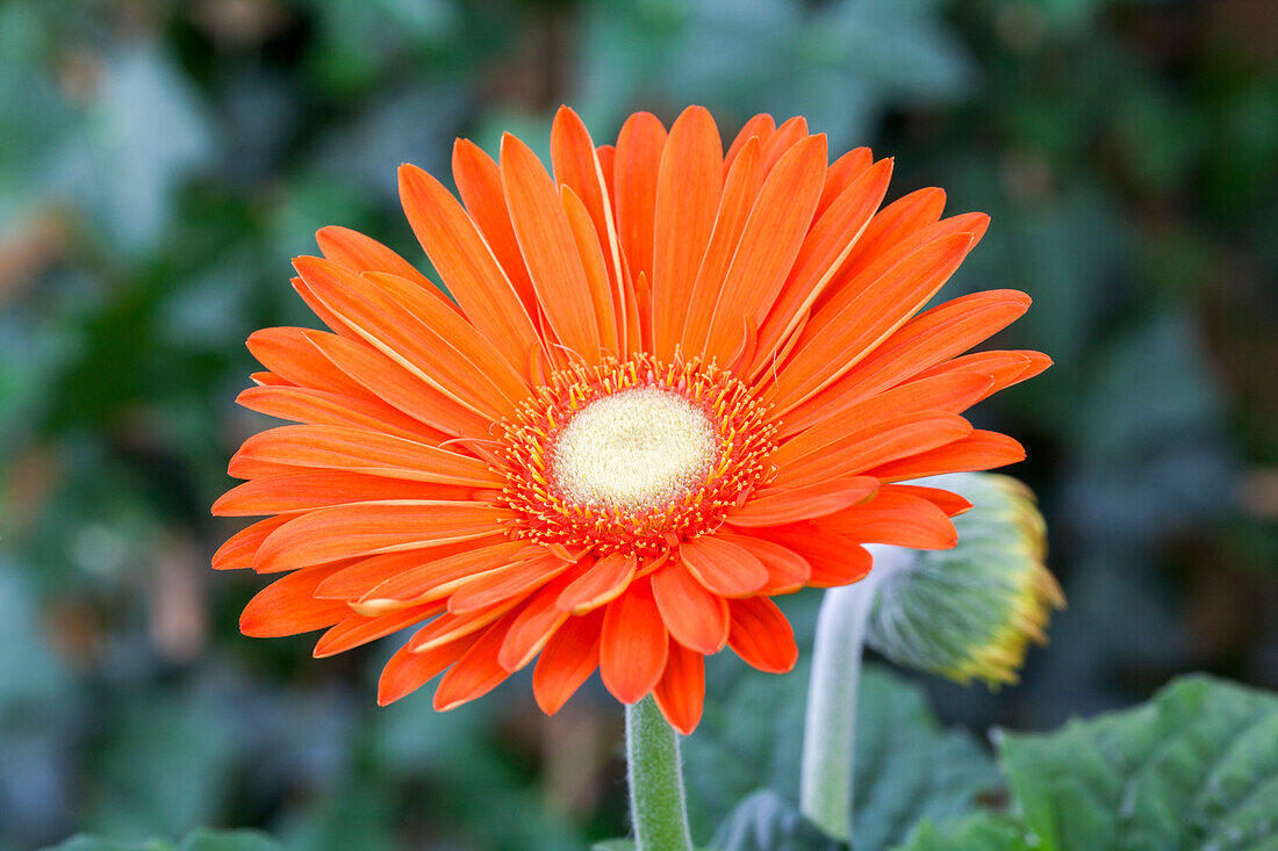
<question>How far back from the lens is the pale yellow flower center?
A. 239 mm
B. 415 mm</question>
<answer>A</answer>
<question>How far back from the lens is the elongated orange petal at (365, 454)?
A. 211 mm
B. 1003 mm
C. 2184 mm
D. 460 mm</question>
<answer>A</answer>
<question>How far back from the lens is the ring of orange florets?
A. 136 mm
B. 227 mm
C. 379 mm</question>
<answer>B</answer>
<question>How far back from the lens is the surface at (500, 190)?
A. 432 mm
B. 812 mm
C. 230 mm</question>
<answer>C</answer>
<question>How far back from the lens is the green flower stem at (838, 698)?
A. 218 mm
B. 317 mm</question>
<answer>A</answer>
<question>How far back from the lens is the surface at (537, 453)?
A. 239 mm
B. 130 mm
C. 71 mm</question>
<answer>A</answer>
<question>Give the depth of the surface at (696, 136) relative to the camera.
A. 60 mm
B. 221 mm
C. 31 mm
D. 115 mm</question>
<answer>B</answer>
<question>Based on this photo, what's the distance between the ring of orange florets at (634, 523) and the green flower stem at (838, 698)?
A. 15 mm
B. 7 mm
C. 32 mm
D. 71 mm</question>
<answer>C</answer>
